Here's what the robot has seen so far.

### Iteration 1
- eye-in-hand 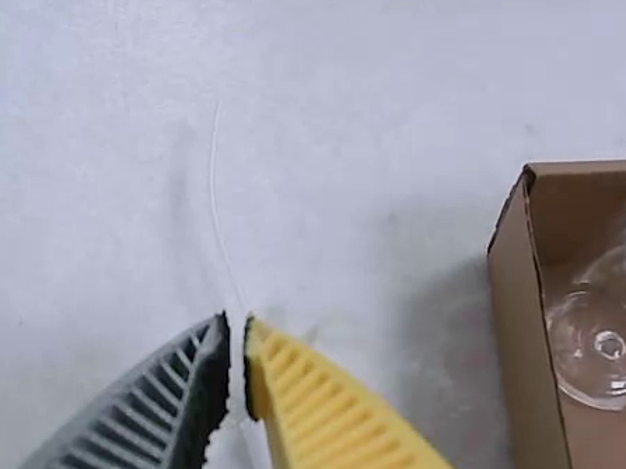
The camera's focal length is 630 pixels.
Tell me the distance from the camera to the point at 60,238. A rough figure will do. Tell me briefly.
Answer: About 21 cm.
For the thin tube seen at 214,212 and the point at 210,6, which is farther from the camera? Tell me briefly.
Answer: The point at 210,6, by depth.

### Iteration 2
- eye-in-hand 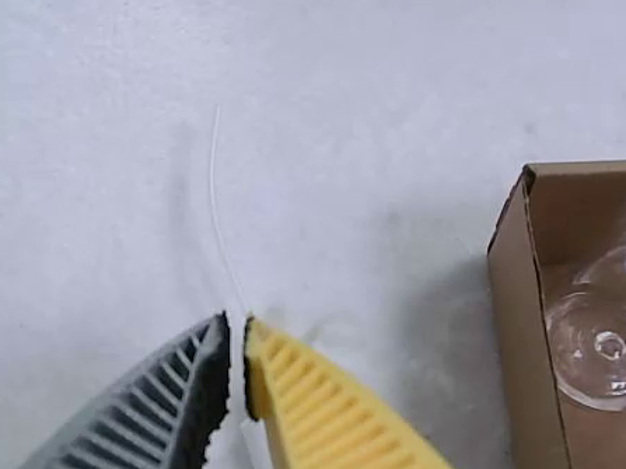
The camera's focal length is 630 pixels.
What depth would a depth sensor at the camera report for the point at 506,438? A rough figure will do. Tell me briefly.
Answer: The point at 506,438 sits about 19 cm away.
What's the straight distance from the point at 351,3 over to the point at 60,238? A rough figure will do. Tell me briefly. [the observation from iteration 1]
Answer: My estimate is 15 cm.
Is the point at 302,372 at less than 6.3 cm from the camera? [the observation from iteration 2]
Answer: no
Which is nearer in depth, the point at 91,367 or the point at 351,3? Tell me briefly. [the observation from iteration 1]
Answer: That's the point at 91,367.
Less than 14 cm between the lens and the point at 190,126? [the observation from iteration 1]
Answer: no
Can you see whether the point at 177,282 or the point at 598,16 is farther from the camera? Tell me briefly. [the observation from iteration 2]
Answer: Farther: the point at 598,16
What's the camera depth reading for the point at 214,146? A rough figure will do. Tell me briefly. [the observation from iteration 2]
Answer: Maybe 23 cm.
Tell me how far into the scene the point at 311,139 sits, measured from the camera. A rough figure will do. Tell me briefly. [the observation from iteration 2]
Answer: Roughly 23 cm.
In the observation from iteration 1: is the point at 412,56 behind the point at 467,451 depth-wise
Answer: yes
